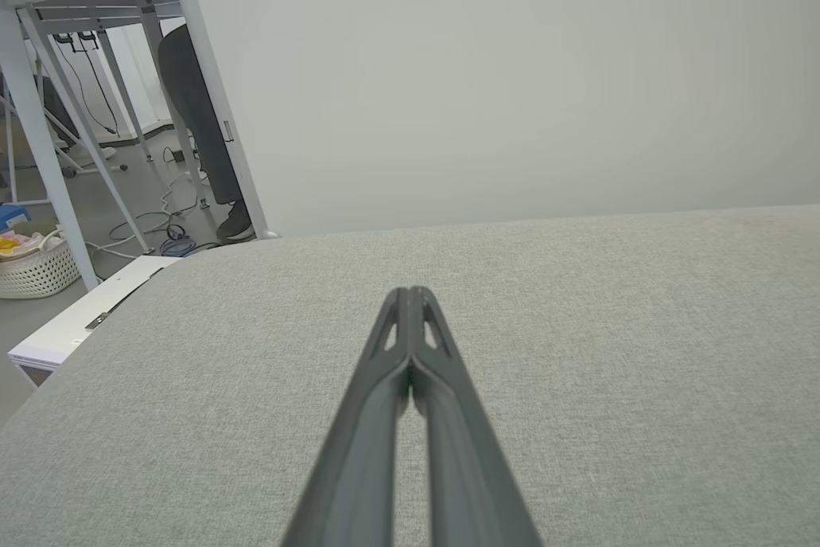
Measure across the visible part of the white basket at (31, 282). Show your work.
Real size ≈ 12.7 cm
Edge pixels: (19, 258), (39, 297)
Size in the image = √((39 − 19)² + (297 − 258)²) = 44 px
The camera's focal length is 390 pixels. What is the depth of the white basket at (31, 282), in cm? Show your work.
Depth = focal length × real size / size in the image = 390 × 12.7 / 44 = 112.6 cm
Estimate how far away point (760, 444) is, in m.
0.21
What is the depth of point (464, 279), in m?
0.36
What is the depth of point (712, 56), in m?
0.55
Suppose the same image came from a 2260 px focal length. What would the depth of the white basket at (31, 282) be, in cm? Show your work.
Depth = focal length × real size / size in the image = 2260 × 12.7 / 44 = 652.3 cm
